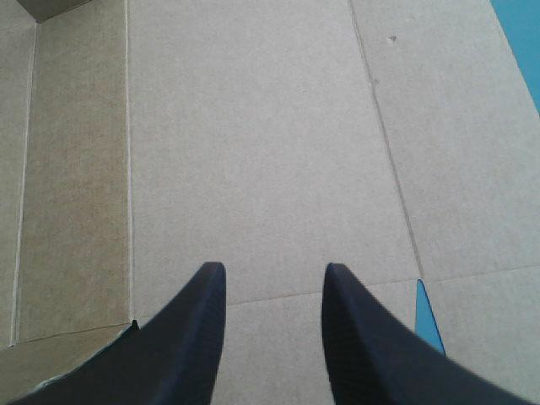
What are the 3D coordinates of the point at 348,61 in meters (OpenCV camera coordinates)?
(0.063, -0.096, 0.329)

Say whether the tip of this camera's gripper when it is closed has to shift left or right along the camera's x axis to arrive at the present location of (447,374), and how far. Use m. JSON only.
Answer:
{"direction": "right", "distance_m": 0.028}

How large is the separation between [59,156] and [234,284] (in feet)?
0.57

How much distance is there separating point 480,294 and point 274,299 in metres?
0.13

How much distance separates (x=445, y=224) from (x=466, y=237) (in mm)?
15

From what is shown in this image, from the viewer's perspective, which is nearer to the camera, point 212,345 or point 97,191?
point 212,345

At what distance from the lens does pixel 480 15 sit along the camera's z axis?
1.078 feet

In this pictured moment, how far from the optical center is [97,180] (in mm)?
318

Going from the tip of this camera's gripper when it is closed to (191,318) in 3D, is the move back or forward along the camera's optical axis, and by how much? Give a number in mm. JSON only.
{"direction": "back", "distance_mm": 36}

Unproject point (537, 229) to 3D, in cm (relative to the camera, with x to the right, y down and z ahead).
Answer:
(17.1, 2.9, 26.8)

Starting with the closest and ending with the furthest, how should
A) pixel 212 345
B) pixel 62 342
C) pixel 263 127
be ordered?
pixel 212 345 → pixel 62 342 → pixel 263 127

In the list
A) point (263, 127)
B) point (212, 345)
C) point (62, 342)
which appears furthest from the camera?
point (263, 127)

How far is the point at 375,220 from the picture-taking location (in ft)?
0.93

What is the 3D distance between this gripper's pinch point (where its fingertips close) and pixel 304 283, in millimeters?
157

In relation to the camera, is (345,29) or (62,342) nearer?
(62,342)

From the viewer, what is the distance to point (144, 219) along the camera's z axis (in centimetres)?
30.2

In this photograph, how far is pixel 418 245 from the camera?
0.27 meters

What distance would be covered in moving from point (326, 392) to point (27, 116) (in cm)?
31.1

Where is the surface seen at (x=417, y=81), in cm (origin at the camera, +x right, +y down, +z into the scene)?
(11.2, -7.7, 31.6)

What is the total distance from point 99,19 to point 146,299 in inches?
9.95

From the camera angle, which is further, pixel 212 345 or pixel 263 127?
pixel 263 127

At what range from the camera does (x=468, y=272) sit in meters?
0.27

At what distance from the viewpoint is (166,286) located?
0.929 ft

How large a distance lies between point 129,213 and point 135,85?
11.1 centimetres

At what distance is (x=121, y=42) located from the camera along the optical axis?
0.36m

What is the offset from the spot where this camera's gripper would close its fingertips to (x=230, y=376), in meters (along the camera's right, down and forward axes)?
(-0.025, 0.087, 0.136)

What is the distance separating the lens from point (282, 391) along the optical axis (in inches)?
9.94
